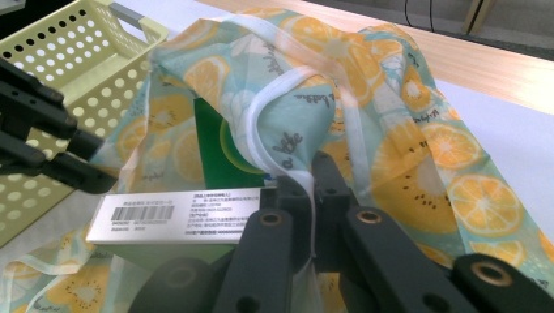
| lens-to-carton near (170, 218) distance | 13.2 centimeters |
| range the carton near (170, 218) to the basket near (64, 59) | 39.8 centimeters |
| distance camera to the spot at pixel (280, 73) | 12.1 centimeters |
| the basket near (64, 59) camera distance | 39.5 centimeters |
| 3D dist the spot at pixel (82, 31) to the spot at pixel (280, 73) | 42.0 centimeters |
